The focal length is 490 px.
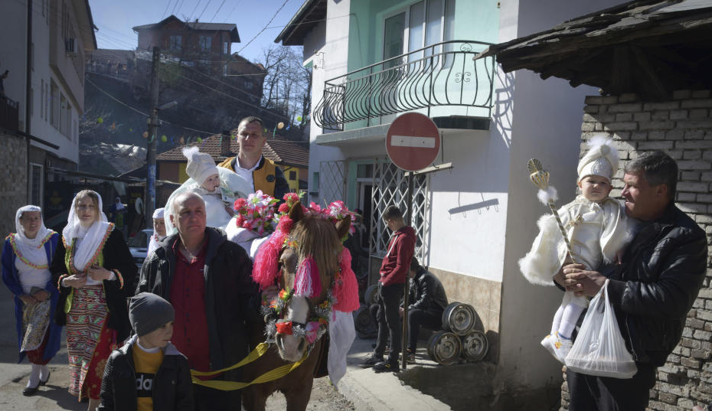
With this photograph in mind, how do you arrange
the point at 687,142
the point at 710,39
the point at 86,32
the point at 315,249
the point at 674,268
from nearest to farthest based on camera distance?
the point at 674,268 < the point at 315,249 < the point at 710,39 < the point at 687,142 < the point at 86,32

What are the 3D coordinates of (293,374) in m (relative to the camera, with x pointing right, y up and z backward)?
(-0.42, -1.14, -3.30)

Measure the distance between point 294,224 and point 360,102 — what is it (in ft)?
25.9

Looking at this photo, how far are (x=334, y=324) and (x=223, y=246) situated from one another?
94 cm

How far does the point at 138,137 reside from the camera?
49.0 metres

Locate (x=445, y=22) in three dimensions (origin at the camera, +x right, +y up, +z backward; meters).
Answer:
(1.64, 3.36, -8.99)

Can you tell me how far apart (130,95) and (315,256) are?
5396cm

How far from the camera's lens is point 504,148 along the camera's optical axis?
23.2 feet

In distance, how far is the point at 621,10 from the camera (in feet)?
15.0

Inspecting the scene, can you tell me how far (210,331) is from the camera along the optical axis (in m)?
3.07

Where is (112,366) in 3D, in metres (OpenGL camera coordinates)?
(-1.34, -0.89, -2.69)

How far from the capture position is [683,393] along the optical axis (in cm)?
457

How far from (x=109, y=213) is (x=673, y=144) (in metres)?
21.0

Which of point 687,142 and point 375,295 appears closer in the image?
point 687,142

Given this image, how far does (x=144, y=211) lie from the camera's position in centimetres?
2230

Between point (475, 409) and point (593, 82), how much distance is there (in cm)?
465

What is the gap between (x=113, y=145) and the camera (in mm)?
46143

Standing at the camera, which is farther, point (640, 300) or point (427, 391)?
point (427, 391)

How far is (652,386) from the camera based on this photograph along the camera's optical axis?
279 cm

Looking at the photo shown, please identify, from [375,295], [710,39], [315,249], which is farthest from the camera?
[375,295]

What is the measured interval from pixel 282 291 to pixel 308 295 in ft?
0.62

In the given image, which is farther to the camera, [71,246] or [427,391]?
[427,391]

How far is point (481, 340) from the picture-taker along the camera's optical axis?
271 inches
